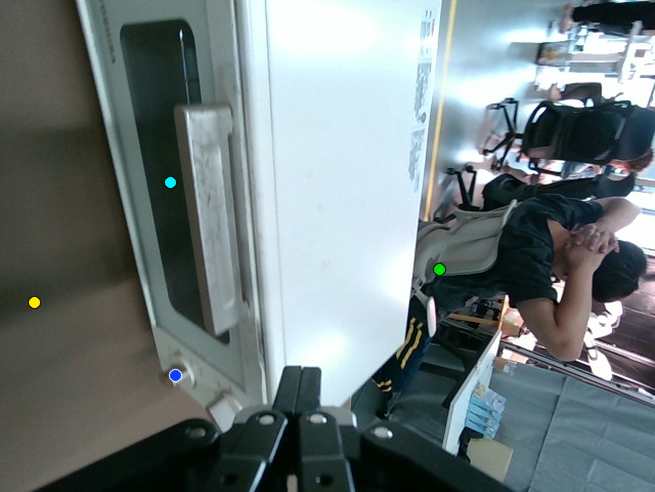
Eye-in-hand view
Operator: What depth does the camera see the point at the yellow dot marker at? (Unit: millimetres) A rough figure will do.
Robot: 327mm
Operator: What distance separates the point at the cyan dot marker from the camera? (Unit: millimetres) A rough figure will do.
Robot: 279mm
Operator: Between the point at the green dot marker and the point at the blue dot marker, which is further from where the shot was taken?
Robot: the point at the green dot marker
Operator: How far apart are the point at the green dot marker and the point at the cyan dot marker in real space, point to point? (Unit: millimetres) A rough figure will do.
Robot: 1326mm
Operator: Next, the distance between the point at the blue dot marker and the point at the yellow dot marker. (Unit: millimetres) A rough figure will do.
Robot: 132mm
